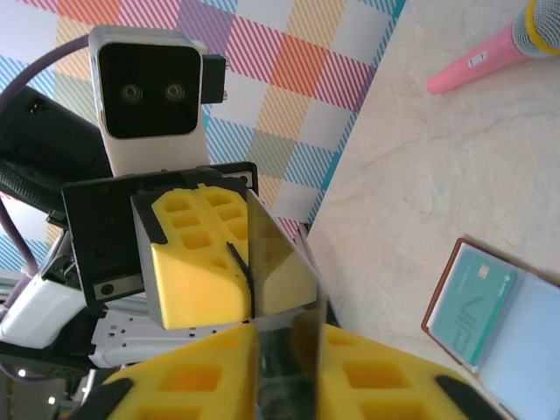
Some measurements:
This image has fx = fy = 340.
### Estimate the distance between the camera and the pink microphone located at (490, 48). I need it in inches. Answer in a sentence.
In camera coordinates, the pink microphone located at (490, 48) has a depth of 12.2 inches.

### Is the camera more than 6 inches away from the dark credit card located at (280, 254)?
no

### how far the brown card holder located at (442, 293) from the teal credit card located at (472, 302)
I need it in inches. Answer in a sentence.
The estimated distance from the teal credit card located at (472, 302) to the brown card holder located at (442, 293) is 1.5 inches.

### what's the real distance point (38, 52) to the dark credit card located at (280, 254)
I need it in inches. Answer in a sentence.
The distance from point (38, 52) to the dark credit card located at (280, 254) is 25.8 inches.

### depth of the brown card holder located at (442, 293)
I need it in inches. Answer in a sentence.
Relative to the camera, the brown card holder located at (442, 293) sits at a depth of 13.2 inches.

